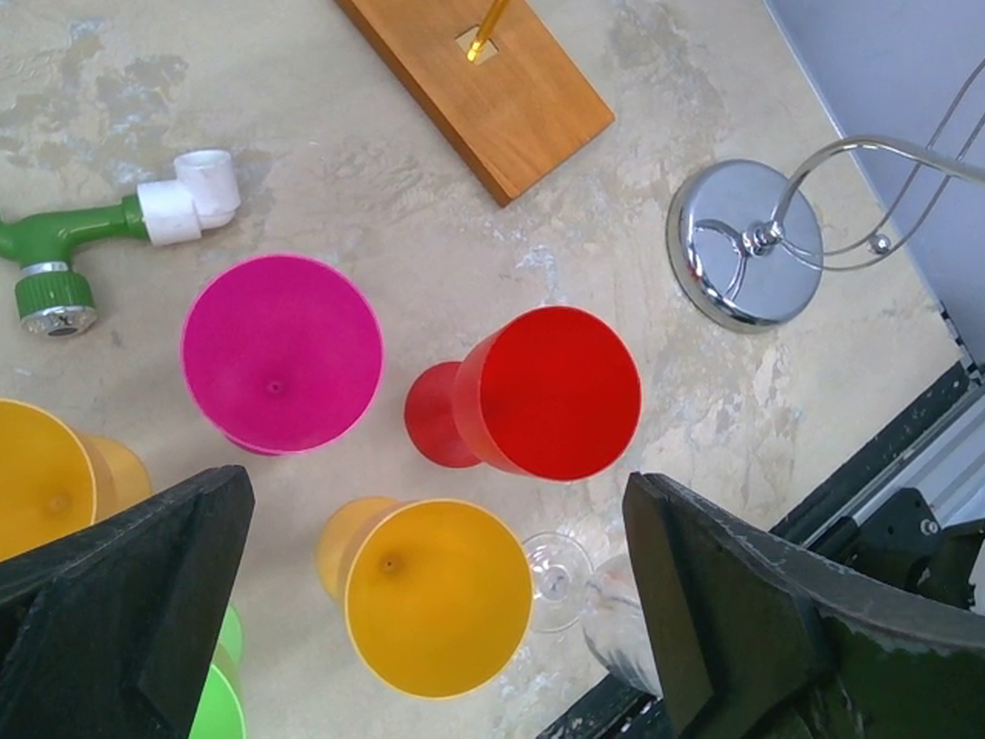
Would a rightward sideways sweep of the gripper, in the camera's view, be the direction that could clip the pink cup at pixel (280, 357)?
No

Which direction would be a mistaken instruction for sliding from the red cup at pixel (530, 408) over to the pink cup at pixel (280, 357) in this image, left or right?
Right

